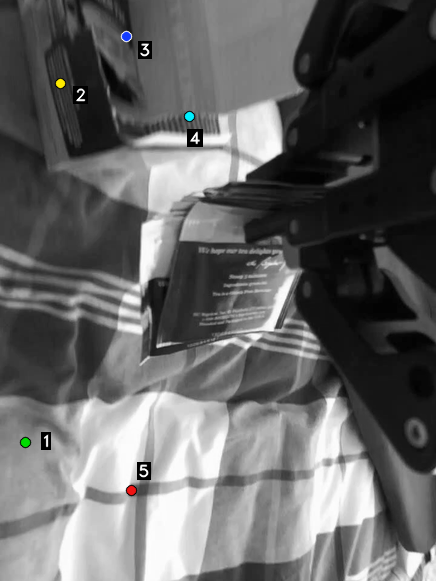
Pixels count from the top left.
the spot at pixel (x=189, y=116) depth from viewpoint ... 214 mm.
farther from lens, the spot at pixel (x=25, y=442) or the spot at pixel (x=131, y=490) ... The spot at pixel (x=131, y=490).
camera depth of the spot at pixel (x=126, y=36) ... 229 mm.
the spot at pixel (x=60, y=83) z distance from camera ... 216 mm.
